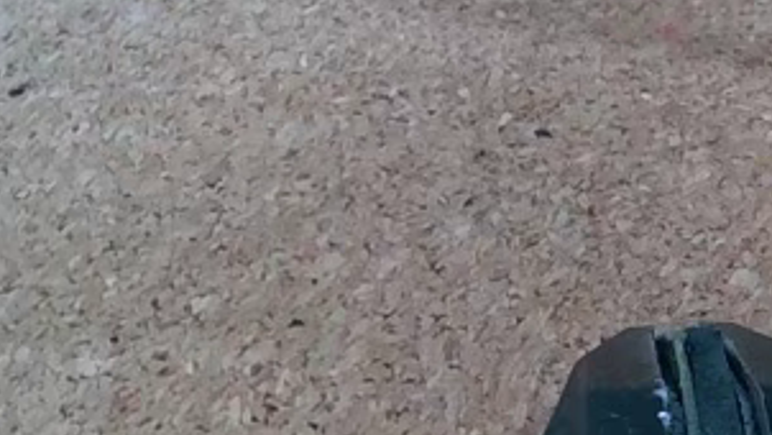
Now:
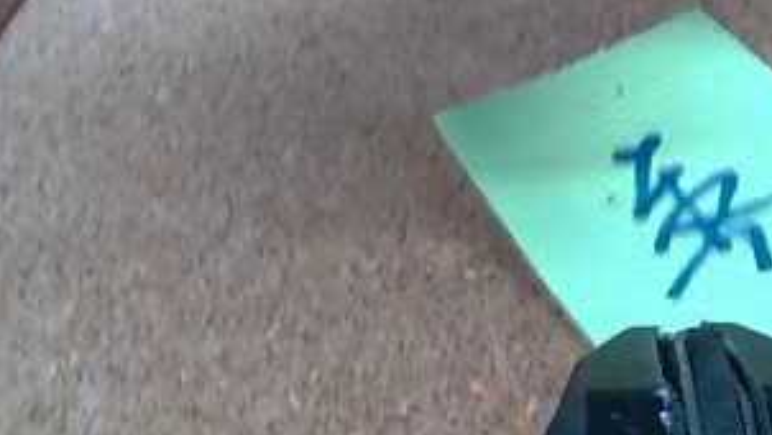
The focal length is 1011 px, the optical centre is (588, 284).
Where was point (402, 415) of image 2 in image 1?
[388, 96]
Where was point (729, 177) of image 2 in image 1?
moved
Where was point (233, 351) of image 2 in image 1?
[270, 15]
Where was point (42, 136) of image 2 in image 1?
out of view
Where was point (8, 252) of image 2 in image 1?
out of view
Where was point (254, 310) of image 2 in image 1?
out of view
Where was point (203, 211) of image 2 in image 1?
out of view
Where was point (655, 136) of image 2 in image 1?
moved
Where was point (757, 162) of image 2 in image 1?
moved
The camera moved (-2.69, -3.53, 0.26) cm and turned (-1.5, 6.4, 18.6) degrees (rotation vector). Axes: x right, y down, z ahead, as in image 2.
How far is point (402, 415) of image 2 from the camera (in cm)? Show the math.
In image 1: (388, 96)
Lens distortion: small
Corrected for the turn = (388, 96) rotated by (1.5, -6.4, -18.6) degrees = (212, 158)
Disparity in y = 158 - 415 = -257 px
Pixels from centre = 158 - 284 = -126 px
Depth = (focal length * move down - pixels from centre * move ahead) / disparity = (1011 * (-3.53) - (-126) * 0.26) / (-257) = (-3568.83 - (-32.76)) / (-257) = -3536.07 / (-257) = 13.8 cm
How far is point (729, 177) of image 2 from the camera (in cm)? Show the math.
In image 1: it moved, so can't triangulate
Depth by eye ≈ 15.3 cm
